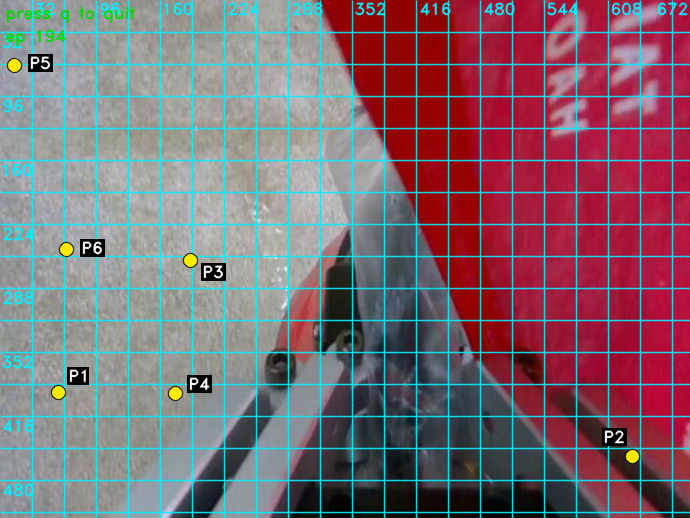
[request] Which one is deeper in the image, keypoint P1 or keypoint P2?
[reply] keypoint P1
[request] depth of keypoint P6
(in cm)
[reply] 37.8
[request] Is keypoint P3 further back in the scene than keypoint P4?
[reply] Yep.
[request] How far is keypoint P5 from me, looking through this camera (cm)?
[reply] 44.2
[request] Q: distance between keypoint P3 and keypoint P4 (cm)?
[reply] 12.5
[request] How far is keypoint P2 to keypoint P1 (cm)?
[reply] 41.5
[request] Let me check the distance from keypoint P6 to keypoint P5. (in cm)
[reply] 22.3
